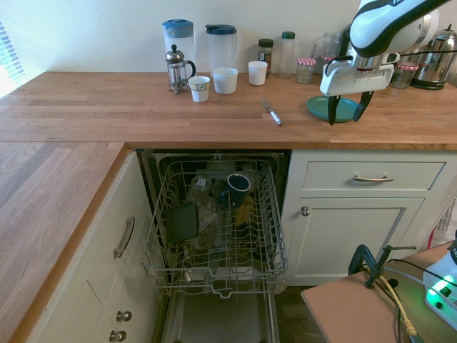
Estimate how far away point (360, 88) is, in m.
0.753
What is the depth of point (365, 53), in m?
0.577
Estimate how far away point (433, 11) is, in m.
0.560
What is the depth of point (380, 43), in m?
0.544
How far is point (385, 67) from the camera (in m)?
0.723
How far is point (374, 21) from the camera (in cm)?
53.2
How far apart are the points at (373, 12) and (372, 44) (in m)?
0.056
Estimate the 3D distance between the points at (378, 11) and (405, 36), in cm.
7.9
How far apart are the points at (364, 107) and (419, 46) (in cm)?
22.4
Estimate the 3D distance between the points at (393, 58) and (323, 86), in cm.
17.9
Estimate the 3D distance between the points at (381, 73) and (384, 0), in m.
0.267
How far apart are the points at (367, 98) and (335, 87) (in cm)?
13.1
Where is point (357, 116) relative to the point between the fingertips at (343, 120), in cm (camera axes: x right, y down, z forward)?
3.9, -1.2, -0.2
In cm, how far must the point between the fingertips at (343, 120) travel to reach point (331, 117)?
5.6
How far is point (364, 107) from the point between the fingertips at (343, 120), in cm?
6.4
